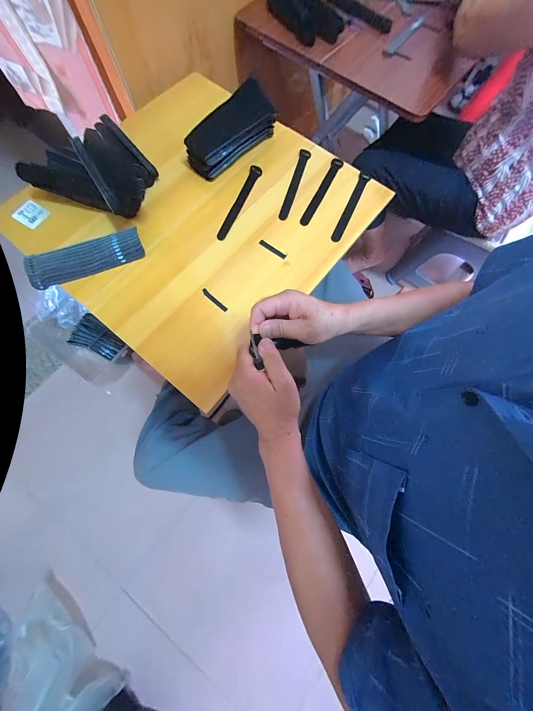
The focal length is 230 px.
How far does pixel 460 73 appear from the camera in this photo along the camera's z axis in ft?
1.822

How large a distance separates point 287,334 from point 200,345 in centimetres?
18.0

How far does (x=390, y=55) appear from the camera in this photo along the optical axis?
585 mm

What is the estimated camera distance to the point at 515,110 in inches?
19.90

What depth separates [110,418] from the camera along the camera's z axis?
850 mm

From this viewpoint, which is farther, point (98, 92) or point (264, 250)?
point (98, 92)

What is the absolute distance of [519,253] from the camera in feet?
0.864

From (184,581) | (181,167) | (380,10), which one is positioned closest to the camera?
(181,167)

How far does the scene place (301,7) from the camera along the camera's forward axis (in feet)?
1.980

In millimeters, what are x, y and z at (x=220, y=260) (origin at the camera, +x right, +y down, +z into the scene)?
(-88, -181, 447)

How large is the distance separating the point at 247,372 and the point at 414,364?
0.635 feet

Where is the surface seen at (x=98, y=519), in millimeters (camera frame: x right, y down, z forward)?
(-578, 563, 800)

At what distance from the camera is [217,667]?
67.5cm

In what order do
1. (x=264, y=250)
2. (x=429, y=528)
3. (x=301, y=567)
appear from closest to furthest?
(x=429, y=528)
(x=301, y=567)
(x=264, y=250)

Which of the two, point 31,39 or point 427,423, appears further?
point 31,39

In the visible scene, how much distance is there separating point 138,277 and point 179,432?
321 mm

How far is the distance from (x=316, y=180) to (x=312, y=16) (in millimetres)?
506

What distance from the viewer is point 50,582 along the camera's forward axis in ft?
2.244

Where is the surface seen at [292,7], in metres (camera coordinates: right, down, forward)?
(0.067, -0.902, 0.605)

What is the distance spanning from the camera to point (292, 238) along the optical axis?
0.467 m

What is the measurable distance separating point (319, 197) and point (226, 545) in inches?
47.70

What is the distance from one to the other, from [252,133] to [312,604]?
76.8 cm

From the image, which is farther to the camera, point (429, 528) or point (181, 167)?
point (181, 167)
